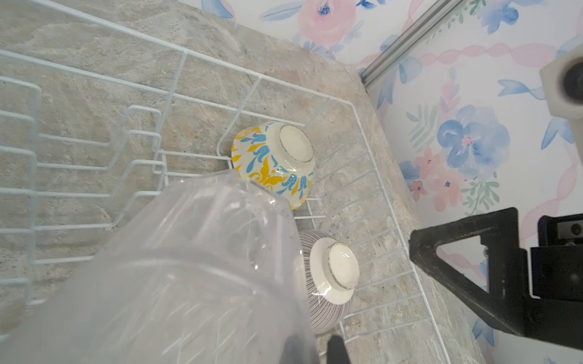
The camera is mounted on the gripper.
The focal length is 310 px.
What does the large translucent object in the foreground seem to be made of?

It seems to be made of translucent plastic.

Not the pixel distance, the real one: how far is the spot at pixel x=333, y=299 from the spot at pixel x=148, y=8 (cm)? No need to be exact. Answer in JSON.

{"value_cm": 44}

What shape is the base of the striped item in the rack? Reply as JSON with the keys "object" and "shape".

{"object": "base of the striped item", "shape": "round"}

Camera-to-upturned striped bowl seen at x=325, y=276 range (cm)? No need to be exact. Answer in JSON.

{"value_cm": 33}

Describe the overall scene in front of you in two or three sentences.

A white wire dish rack sits on a grey-beige stone-look surface, with a yellow and blue patterned bowl and a striped bowl resting in it. A translucent, whitish plastic object fills much of the lower left, and black gripper parts are visible at the right. Behind the rack is a white surface printed with pink and blue flowers and ribbons.

